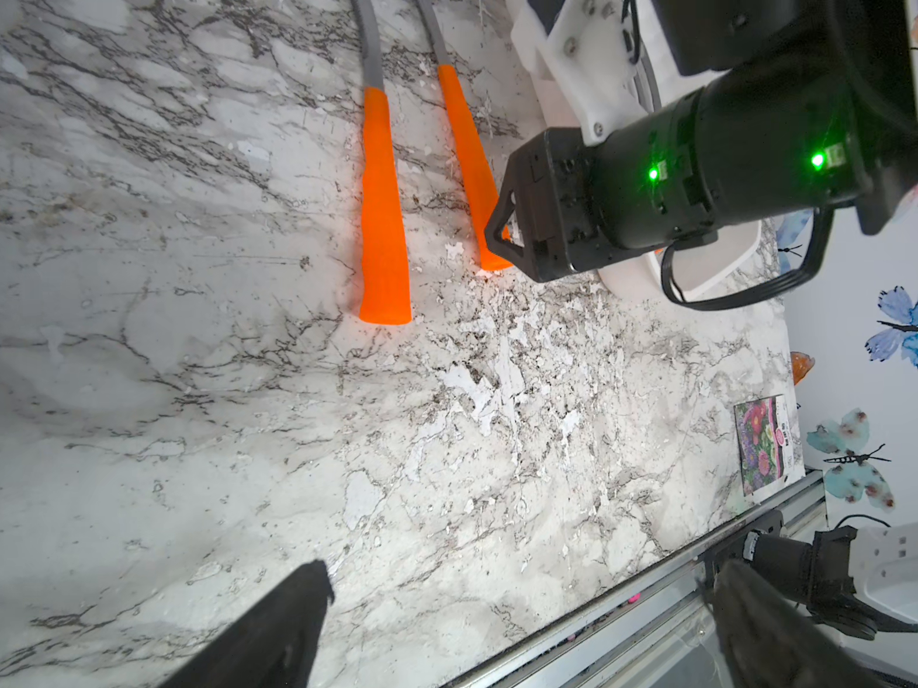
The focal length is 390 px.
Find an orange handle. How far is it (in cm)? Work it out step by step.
Position in the image: (386, 305)
Edges: (385, 324), (390, 124)
Size in pixels = √((390 − 385)² + (324 − 124)²) = 200 px
Actual size ≈ 12.5 cm
Depth = focal length × actual size / size in pixels = 390 × 12.5 / 200 = 24.4 cm
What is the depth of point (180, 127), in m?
0.20
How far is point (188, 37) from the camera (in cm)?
20.5
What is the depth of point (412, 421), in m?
0.26
